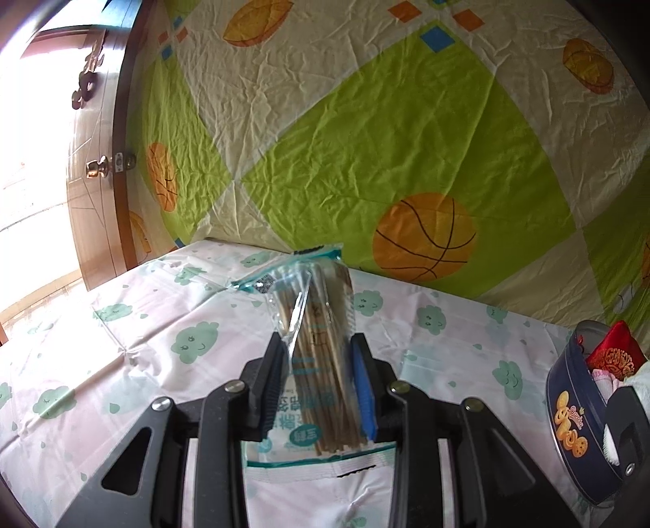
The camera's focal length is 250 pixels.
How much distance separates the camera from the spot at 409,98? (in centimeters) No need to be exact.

24 centimetres.

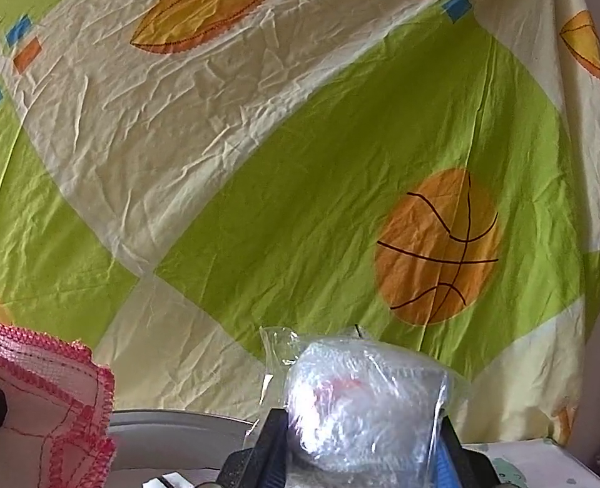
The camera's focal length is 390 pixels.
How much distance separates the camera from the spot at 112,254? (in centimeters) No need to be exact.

36 centimetres.

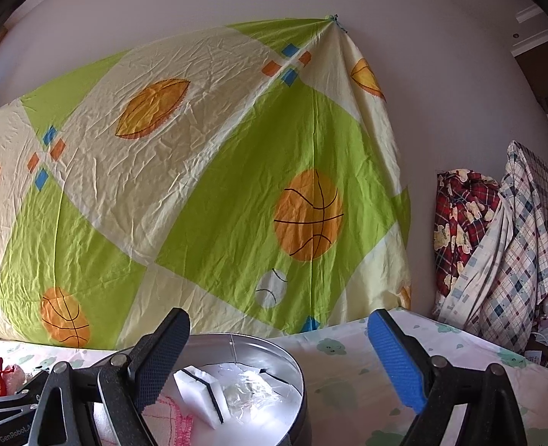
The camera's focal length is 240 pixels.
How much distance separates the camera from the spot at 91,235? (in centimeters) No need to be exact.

33 centimetres.

